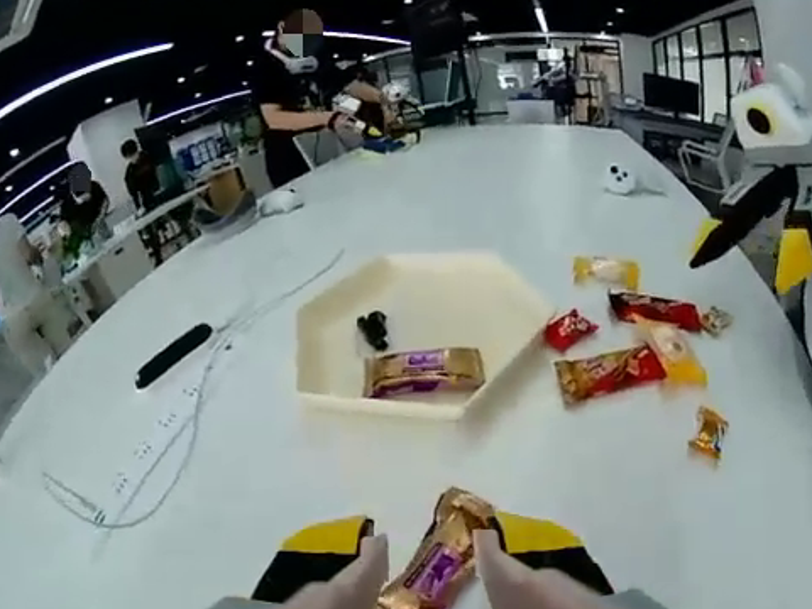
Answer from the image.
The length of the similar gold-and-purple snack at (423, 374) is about 8.2 cm.
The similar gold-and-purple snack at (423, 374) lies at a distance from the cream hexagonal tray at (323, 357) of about 9.7 cm.
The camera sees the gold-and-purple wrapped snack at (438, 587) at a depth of 13.8 cm.
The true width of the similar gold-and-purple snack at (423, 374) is 3.0 cm.
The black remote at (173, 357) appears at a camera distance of 33.6 cm.
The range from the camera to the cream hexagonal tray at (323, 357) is 28.9 cm.
